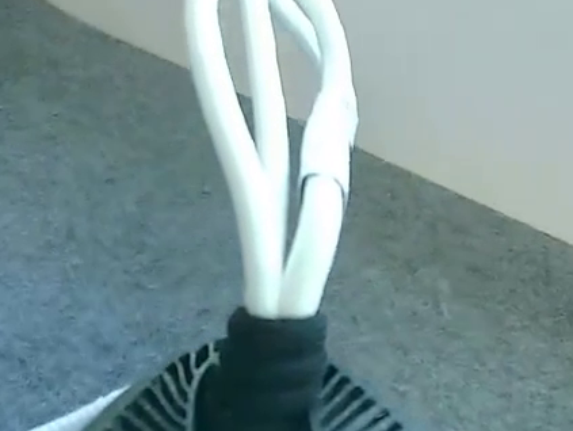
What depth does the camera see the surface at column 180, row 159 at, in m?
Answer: It's roughly 0.448 m from the lens.
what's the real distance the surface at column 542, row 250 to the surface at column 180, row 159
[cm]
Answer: Estimated: 26.2 cm.
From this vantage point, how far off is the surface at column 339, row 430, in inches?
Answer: Roughly 3.9 in.
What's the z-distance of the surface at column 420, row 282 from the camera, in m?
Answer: 0.381 m or so.
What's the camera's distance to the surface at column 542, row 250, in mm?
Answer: It's about 409 mm away.
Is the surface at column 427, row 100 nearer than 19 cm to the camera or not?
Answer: No.
